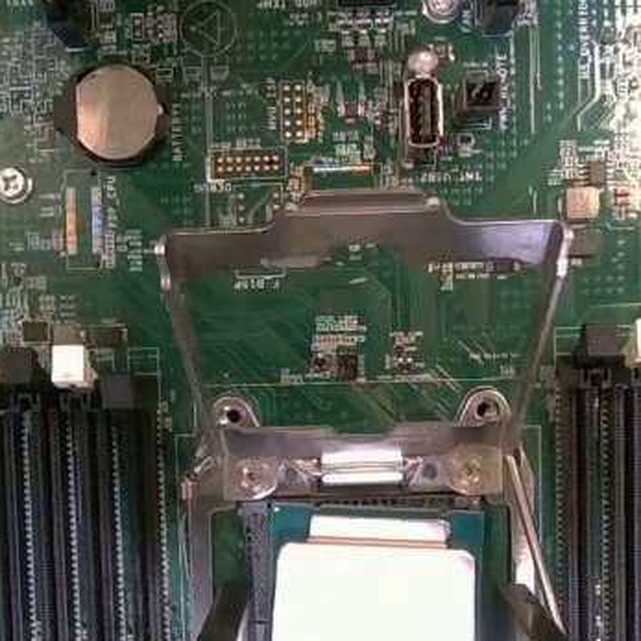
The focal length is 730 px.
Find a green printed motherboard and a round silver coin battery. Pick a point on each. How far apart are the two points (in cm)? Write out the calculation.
Green printed motherboard: at (338, 322), depth: about 16.2 cm
Round silver coin battery: at (109, 111), depth: about 15.6 cm
Gap in the image plane: about 6.7 cm
Depth gap = 16.2 - 15.6 = 0.6 cm
Distance = sqrt(gap in the image plane^2 + depth gap^2) = sqrt(6.7^2 + 0.6^2) = 6.7 cm
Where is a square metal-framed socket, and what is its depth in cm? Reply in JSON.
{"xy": [366, 468], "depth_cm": 15.7}
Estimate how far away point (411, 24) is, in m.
0.158
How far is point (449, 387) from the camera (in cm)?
16.1
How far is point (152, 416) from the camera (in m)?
0.163
